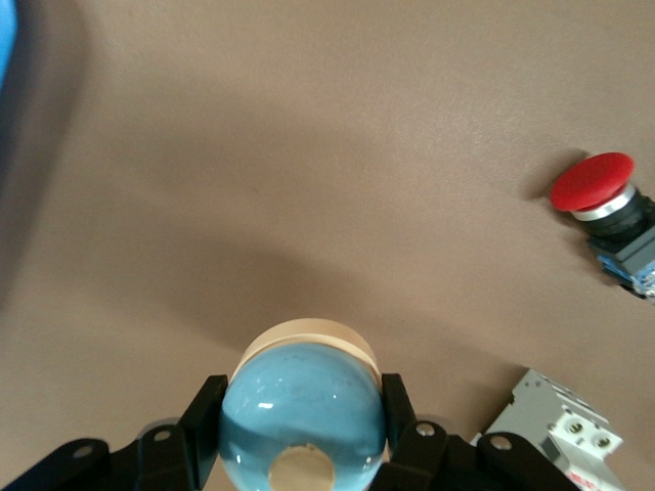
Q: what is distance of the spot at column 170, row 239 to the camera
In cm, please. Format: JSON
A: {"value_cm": 23.5}
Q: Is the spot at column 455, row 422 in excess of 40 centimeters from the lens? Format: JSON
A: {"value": false}
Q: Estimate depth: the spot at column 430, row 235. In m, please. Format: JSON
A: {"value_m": 0.226}
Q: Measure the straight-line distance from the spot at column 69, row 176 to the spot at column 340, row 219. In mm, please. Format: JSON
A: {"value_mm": 160}
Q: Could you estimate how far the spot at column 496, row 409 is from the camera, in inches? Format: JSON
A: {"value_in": 9.9}
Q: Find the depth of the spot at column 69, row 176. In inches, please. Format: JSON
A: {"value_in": 9.0}
